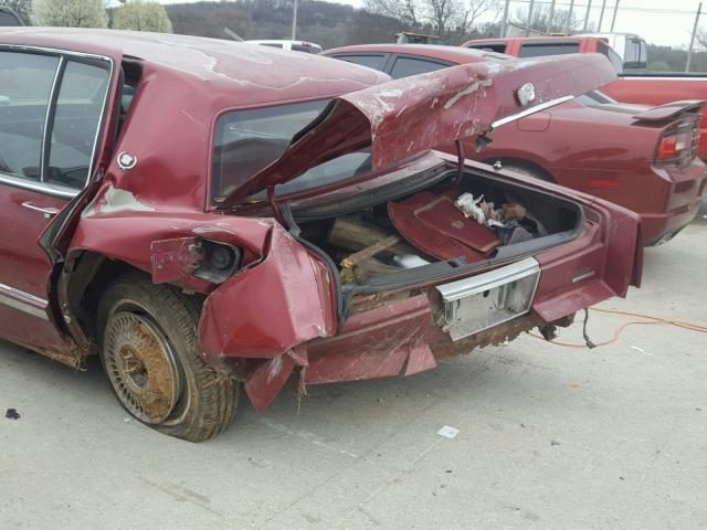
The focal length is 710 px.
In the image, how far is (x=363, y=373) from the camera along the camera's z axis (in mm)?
2768

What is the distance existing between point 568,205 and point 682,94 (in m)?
5.55

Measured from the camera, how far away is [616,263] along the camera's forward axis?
3.61 metres

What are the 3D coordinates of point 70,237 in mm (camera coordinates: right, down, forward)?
(-1179, -113, 2955)

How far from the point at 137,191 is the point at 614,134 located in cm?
412

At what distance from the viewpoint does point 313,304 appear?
2447 millimetres

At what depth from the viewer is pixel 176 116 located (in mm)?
2924

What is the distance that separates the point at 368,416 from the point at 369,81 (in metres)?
1.75

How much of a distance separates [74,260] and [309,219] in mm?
1009

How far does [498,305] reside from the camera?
3250 mm

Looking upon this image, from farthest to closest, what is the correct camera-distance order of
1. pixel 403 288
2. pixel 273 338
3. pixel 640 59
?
pixel 640 59
pixel 403 288
pixel 273 338

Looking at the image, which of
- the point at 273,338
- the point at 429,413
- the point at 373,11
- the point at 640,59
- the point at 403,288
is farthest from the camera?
the point at 373,11

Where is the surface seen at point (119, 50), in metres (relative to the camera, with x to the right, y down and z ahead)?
(-1.03, -0.95, 3.14)

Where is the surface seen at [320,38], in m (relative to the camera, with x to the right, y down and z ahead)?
(-1.80, -12.51, 39.16)

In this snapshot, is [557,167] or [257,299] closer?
[257,299]

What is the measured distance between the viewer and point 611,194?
18.6 ft

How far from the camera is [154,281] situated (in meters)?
2.55

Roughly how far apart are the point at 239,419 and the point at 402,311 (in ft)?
3.42

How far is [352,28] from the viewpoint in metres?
38.6

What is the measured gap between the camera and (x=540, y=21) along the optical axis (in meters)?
48.3

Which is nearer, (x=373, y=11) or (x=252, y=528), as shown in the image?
(x=252, y=528)

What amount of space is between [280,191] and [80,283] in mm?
958

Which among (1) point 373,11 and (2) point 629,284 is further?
(1) point 373,11
